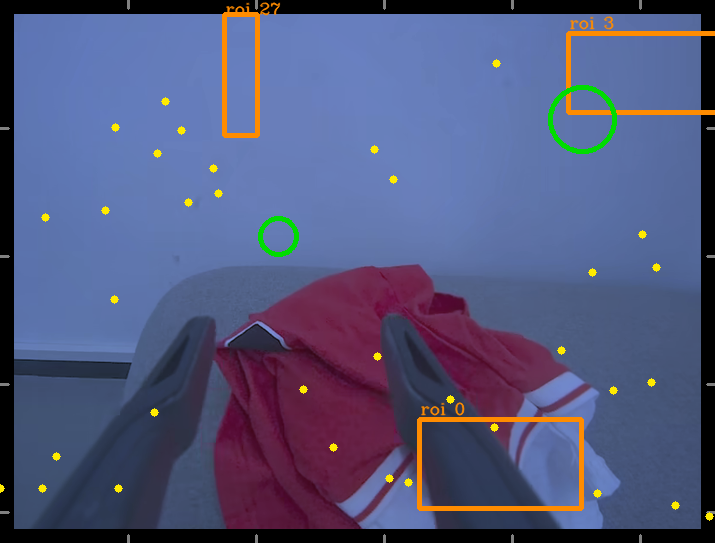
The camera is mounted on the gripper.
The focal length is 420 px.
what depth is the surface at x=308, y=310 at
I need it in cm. approx. 23.6 centimetres
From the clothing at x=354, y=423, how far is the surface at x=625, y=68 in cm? approx. 58.7 centimetres
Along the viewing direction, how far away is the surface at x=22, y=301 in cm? approx. 55.5 centimetres
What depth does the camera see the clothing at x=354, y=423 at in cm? approx. 20.1 centimetres
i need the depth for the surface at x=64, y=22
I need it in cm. approx. 39.8 centimetres
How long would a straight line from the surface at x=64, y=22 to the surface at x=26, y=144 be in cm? approx. 15.1 centimetres
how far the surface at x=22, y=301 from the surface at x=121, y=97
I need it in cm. approx. 35.2 centimetres
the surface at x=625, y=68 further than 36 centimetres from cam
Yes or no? yes
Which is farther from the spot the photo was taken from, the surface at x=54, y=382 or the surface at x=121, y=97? the surface at x=54, y=382
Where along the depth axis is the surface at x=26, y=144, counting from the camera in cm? approx. 44.9 centimetres
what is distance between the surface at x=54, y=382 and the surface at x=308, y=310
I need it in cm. approx. 62.0 centimetres
